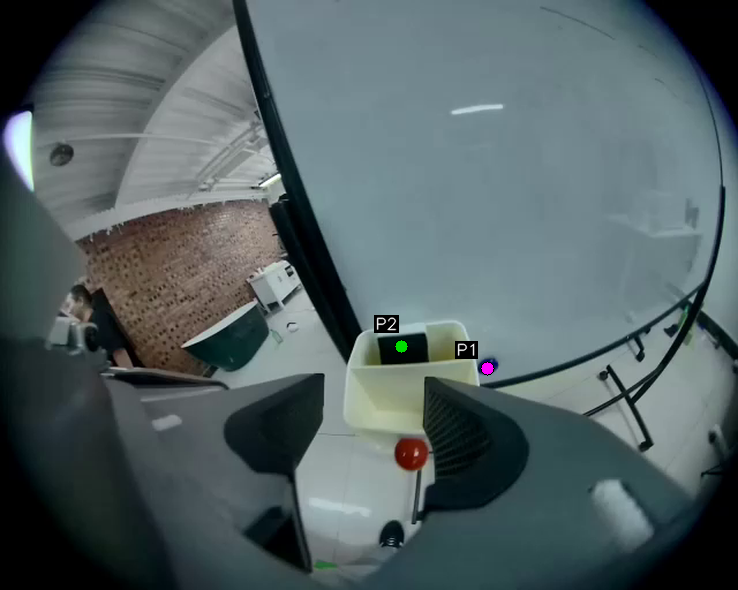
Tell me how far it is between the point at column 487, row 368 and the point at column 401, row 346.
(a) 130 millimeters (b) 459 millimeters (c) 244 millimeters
(a)
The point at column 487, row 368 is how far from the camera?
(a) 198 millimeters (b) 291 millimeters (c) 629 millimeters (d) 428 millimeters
(a)
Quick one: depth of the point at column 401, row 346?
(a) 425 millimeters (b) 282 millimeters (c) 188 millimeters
(c)
